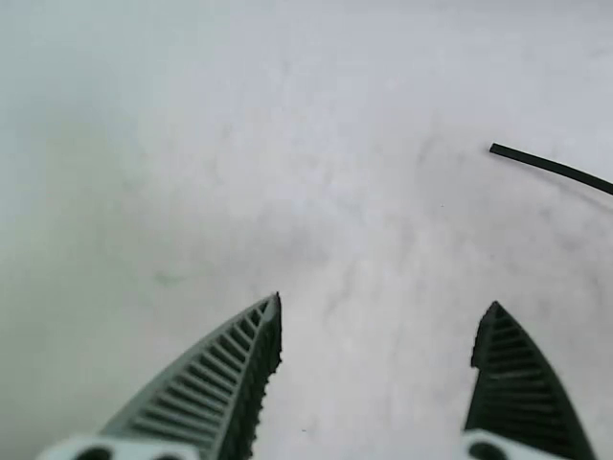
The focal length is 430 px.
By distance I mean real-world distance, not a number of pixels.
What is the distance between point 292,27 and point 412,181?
0.290 feet

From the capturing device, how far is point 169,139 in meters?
0.187

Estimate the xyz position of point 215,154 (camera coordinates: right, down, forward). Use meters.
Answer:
(-0.035, -0.030, 0.186)

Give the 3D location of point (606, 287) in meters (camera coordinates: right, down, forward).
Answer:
(0.127, 0.026, 0.179)

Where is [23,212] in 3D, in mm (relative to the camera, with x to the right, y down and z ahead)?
(-112, -5, 180)

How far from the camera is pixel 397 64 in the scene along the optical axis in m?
0.195

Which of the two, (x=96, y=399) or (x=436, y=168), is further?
(x=436, y=168)

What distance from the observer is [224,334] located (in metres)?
0.107

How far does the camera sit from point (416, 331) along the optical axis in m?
0.174

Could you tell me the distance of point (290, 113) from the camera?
0.190m

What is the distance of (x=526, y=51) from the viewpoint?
0.646 ft

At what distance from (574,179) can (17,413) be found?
0.791 feet

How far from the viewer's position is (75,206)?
18.1cm

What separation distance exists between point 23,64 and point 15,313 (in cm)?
10.9

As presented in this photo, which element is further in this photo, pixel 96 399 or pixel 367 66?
pixel 367 66

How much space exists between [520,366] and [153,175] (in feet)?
0.491

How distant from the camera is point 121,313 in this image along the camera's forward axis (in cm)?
17.3

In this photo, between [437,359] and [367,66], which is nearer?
[437,359]

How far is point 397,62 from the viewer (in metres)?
0.195

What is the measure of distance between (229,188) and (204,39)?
70 mm

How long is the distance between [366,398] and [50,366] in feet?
0.401
